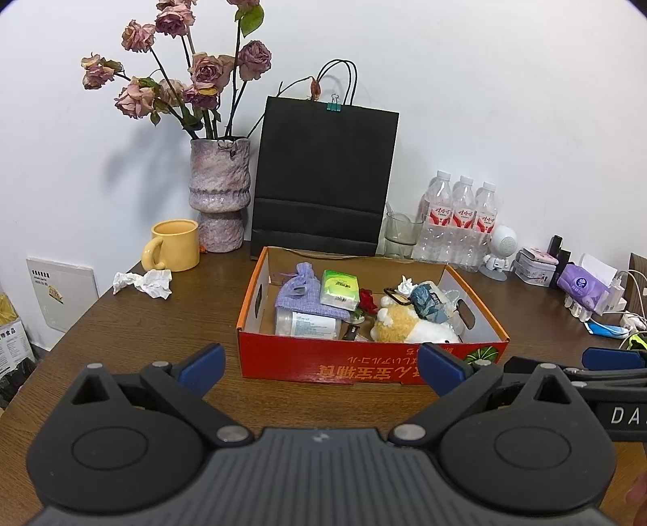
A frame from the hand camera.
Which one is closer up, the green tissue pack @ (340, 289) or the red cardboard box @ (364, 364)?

The red cardboard box.

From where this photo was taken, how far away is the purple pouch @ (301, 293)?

About 40.6 cm.

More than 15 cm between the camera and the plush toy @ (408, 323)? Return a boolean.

True

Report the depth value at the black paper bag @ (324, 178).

About 55.0 cm.

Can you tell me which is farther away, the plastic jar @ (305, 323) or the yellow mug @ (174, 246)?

The yellow mug.

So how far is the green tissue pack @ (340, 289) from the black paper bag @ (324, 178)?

About 24.9 cm.

